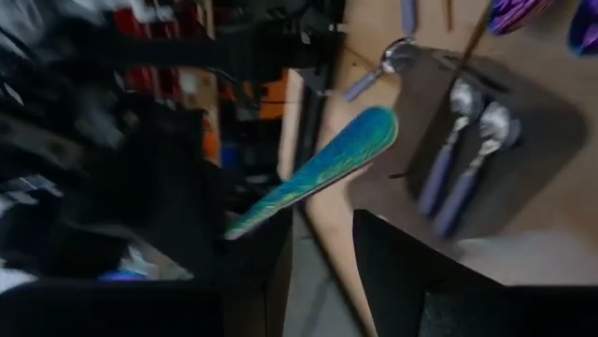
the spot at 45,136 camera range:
141 mm
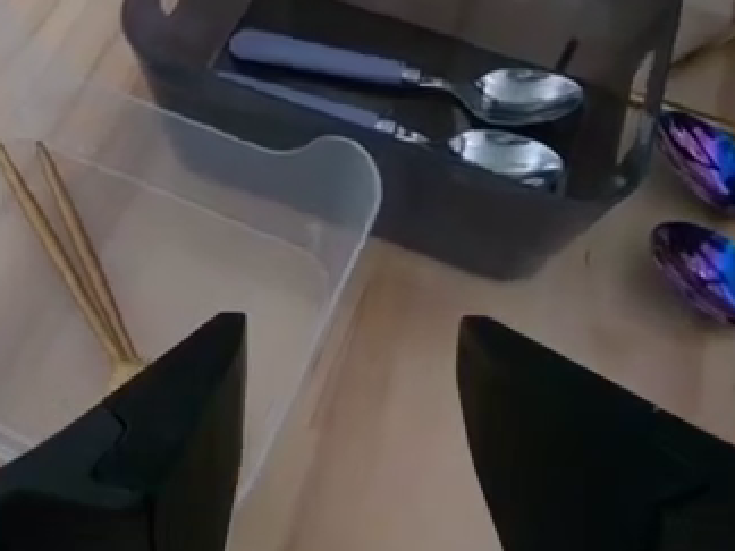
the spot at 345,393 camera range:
288 mm
